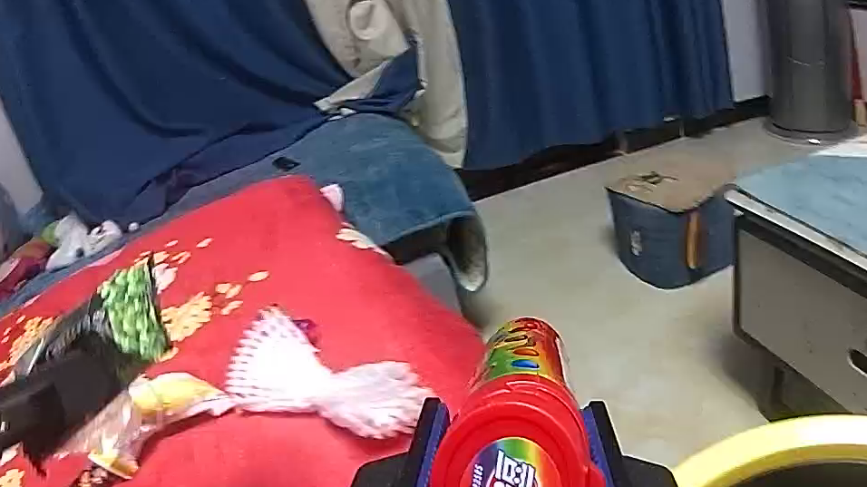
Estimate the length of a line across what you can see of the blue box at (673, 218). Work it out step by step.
Physical size ≈ 31.3 cm
Edges: (665, 164), (683, 287)
Apparent size = √((683 - 665)² + (287 - 164)²) = 124 px
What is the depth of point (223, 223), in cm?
63.3
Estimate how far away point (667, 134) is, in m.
2.21
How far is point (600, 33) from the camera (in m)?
1.87
